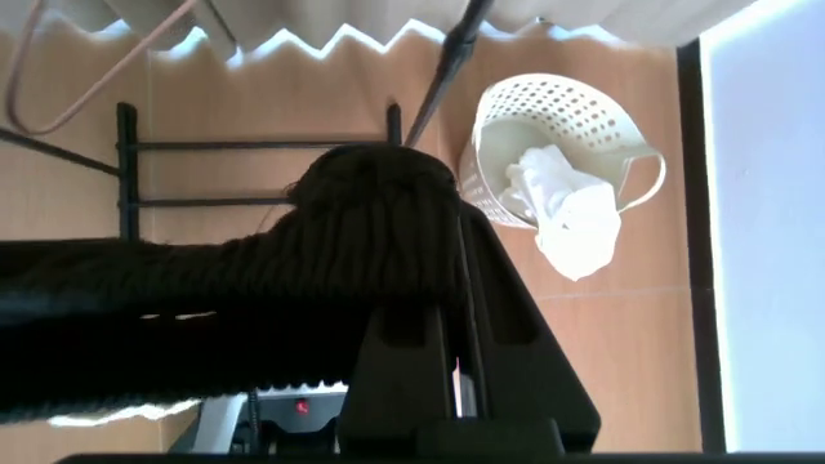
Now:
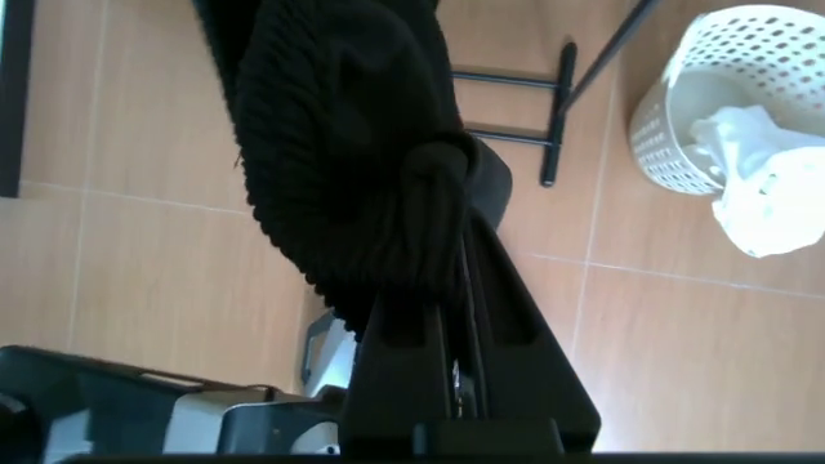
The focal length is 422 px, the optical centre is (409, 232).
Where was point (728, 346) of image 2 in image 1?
[575, 349]
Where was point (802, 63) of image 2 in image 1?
[573, 113]
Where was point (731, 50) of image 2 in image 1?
[523, 104]
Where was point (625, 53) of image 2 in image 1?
[443, 109]
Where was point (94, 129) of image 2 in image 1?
out of view
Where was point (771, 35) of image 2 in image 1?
[547, 93]
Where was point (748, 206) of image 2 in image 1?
[558, 240]
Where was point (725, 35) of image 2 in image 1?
[514, 94]
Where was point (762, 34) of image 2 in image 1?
[540, 92]
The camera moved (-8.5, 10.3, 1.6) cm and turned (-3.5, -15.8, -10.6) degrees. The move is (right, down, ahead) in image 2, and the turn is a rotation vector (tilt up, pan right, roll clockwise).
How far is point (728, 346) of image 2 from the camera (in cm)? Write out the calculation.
In image 1: (575, 349)
Lens distortion: small
Corrected for the turn = (575, 349) rotated by (3.5, 15.8, 10.6) degrees = (697, 382)
Parallax in y = 382 - 346 = 36 px
Pixels from centre = 382 - 232 = 150 px
Depth = (focal length * move down - pixels from centre * move ahead) / parallax = (422 * 10.3 - 150 * 1.6) / 36 = (4346.6 - 240) / 36 = 4106.6 / 36 = 114.1 cm
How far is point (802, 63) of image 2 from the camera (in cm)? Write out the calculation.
In image 1: (573, 113)
Lens distortion: small
Corrected for the turn = (573, 113) rotated by (3.5, 15.8, 10.6) degrees = (760, 112)
Parallax in y = 112 - 63 = 49 px
Pixels from centre = 112 - 232 = -120 px
Depth = (focal length * move down - pixels from centre * move ahead) / parallax = (422 * 10.3 - (-120) * 1.6) / 49 = (4346.6 - (-192)) / 49 = 4538.6 / 49 = 92.6 cm
